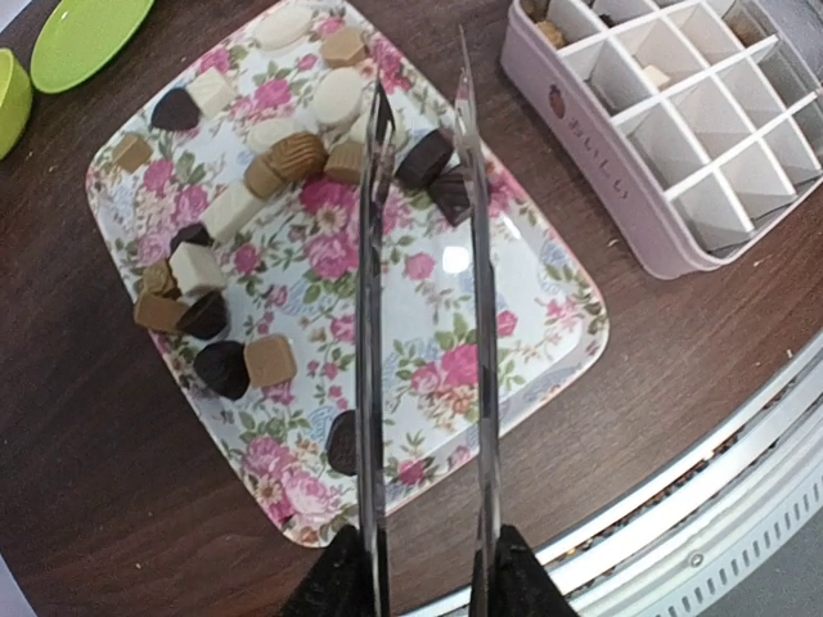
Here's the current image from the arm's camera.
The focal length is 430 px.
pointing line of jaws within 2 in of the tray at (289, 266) no
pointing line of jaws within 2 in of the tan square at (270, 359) no
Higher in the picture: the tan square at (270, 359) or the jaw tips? the tan square at (270, 359)
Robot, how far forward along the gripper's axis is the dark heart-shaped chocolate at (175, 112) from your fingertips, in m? 0.192 m
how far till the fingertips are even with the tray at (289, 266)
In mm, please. 158 mm
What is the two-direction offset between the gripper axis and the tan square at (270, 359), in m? left by 0.083 m, then down by 0.023 m
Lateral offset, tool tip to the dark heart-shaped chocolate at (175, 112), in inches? left by 6.3 in
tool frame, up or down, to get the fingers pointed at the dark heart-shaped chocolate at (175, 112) up
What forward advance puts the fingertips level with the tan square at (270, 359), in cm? 12.8 cm
